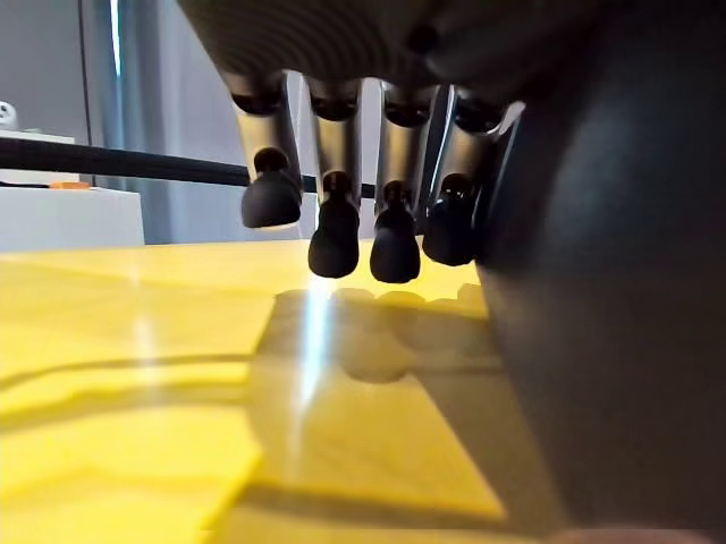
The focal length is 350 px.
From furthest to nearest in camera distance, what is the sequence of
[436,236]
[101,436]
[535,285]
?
[436,236] → [535,285] → [101,436]

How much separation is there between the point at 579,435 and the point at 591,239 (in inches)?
1.43

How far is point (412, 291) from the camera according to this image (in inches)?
5.57

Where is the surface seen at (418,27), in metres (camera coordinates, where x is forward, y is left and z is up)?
(0.064, -0.009, 0.047)

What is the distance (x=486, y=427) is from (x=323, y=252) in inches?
2.69

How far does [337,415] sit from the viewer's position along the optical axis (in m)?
0.070

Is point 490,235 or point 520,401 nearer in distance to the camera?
point 520,401

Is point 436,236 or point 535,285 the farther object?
point 436,236

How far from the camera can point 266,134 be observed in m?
0.105

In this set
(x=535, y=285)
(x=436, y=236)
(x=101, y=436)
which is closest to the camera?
(x=101, y=436)

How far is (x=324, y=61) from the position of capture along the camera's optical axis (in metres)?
0.074

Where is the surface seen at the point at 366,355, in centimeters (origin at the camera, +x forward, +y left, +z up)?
(8.8, 0.1, -1.6)

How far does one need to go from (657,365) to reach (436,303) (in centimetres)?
7.1

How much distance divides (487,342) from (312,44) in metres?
0.081

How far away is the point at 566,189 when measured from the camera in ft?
0.217

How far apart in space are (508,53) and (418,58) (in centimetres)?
1.7

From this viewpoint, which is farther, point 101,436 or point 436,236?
point 436,236

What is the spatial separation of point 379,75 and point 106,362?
0.089 meters

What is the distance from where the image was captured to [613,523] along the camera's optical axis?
54 millimetres

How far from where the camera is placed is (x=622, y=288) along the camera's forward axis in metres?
0.063

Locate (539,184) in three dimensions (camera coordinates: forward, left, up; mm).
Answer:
(82, -39, 25)

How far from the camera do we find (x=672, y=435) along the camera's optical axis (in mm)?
58

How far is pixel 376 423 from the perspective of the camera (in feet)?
0.222
